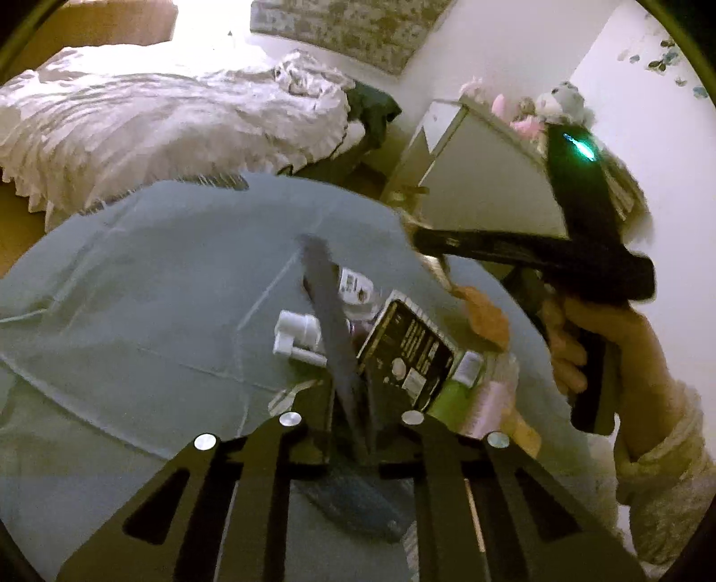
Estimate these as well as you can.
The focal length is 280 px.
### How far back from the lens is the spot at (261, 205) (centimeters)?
20.4 centimeters.

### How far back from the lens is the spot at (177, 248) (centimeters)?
14.4 centimeters.

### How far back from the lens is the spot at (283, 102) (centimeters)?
75.6 centimeters.

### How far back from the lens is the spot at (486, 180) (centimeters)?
57.0 centimeters.

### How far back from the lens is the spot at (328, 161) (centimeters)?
77.6 centimeters.

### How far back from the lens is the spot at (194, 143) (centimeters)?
31.4 centimeters.

